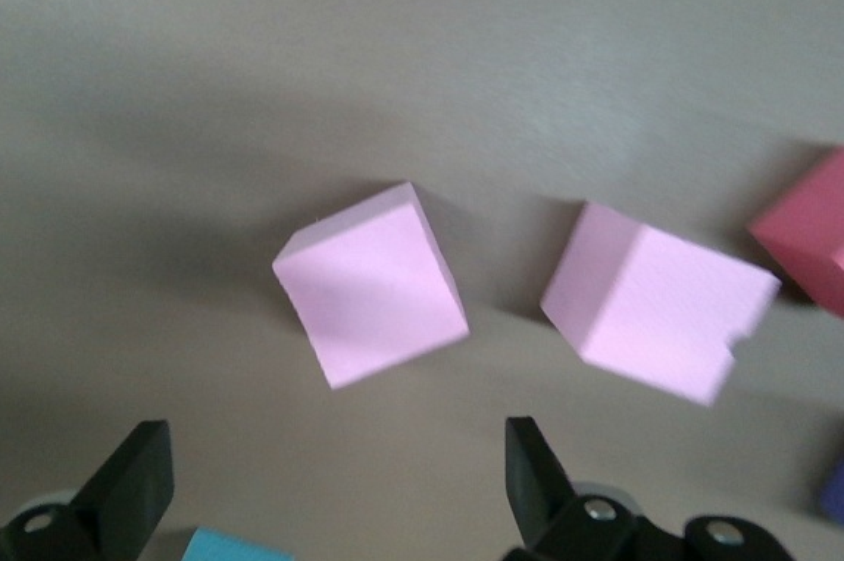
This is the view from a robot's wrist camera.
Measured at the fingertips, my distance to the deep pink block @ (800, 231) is 23 centimetres.
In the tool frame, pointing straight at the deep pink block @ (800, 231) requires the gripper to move up.
